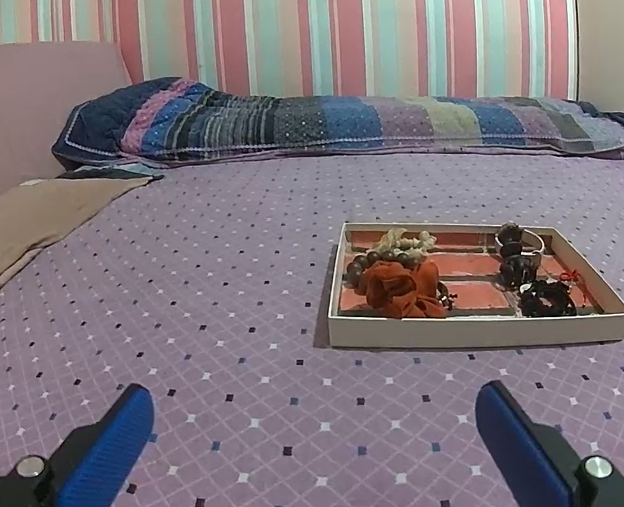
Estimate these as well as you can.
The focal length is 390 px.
the shallow white tray located at column 478, row 332–the orange scrunchie located at column 401, row 289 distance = 3in
camera depth of the patterned pillow located at column 350, row 119 = 46in
estimated 3D distance, pixel column 614, row 82 to the patterned pillow located at column 350, row 119 = 51in
closest to lens, pixel column 183, row 275 or the orange scrunchie located at column 401, row 289 = The orange scrunchie located at column 401, row 289
